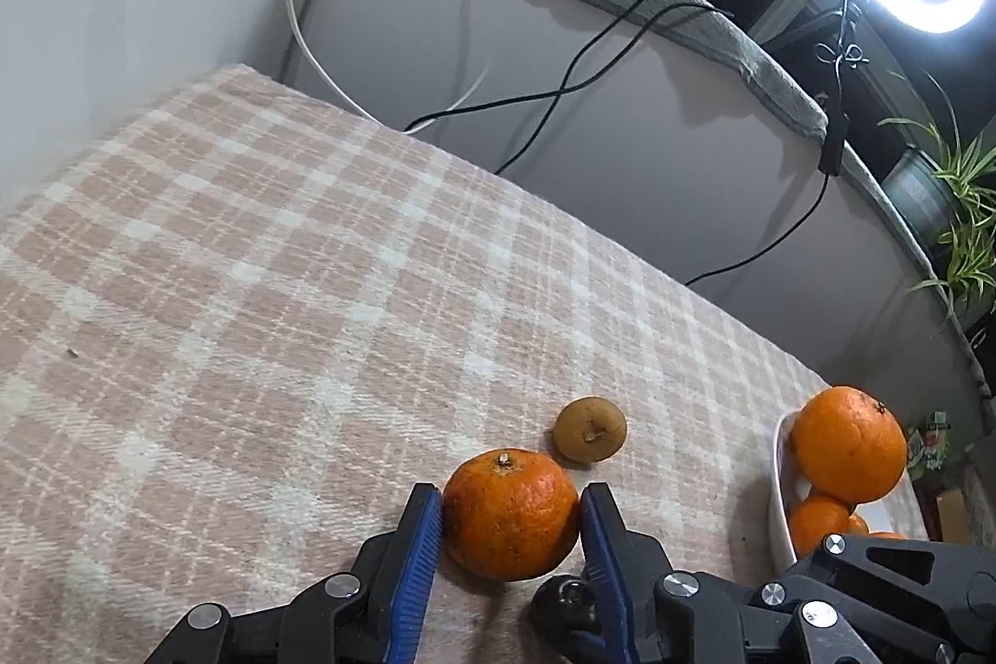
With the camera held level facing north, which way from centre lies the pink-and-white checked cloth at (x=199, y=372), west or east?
west
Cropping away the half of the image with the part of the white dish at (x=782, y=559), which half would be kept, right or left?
left
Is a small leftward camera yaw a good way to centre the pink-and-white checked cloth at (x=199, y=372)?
yes
